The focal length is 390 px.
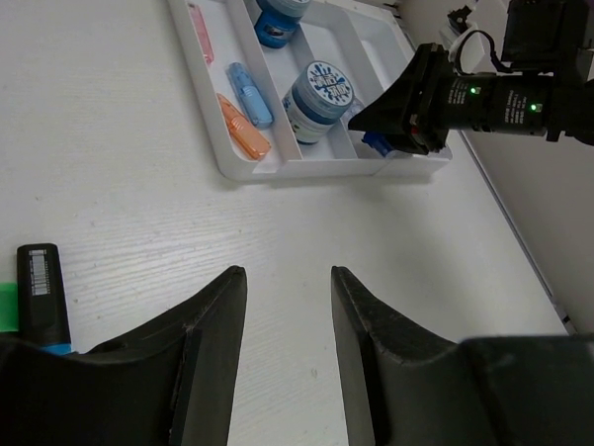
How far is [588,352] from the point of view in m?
0.03

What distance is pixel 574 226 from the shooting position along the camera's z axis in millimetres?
635

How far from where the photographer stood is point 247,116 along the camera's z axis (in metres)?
0.44

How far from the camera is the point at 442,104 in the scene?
39.4 centimetres

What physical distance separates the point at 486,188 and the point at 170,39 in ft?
1.77

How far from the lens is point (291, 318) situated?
0.36 metres

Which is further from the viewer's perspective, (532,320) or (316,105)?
(532,320)

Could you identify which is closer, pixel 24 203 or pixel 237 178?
pixel 24 203

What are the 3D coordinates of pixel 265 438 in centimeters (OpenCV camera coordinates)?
(-2.5, 17.0, 30.0)

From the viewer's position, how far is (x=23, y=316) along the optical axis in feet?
0.81

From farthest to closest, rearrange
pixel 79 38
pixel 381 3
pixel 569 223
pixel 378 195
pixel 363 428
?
pixel 381 3 → pixel 569 223 → pixel 378 195 → pixel 79 38 → pixel 363 428

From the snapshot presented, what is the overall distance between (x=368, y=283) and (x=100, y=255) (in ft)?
0.88

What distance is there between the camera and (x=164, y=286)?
0.31 meters

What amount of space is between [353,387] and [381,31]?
700 millimetres

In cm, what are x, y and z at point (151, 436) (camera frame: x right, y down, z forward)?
(-2.4, 3.5, 6.3)

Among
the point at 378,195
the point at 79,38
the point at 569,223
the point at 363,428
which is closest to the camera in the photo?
the point at 363,428

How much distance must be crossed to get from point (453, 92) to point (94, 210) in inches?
13.76

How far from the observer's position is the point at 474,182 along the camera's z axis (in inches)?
25.55

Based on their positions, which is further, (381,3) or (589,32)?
(381,3)

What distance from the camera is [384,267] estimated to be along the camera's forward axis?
0.45 metres

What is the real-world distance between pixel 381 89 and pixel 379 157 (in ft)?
0.36

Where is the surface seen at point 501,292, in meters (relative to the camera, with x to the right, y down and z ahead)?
(0.297, 0.100, 0.551)

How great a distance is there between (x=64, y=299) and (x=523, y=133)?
1.318 ft
